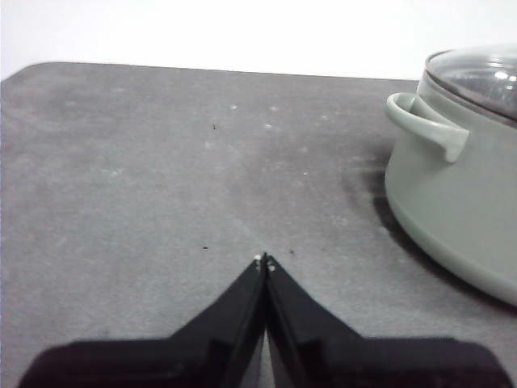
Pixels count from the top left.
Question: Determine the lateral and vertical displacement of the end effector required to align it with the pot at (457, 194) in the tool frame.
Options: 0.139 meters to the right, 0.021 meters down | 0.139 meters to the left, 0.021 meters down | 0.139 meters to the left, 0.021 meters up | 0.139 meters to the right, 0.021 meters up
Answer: 0.139 meters to the right, 0.021 meters down

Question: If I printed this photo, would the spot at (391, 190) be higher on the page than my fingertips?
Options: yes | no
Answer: yes

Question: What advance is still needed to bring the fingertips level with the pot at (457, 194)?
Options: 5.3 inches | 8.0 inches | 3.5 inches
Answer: 5.3 inches

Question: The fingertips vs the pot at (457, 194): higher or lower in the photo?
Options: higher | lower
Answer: lower

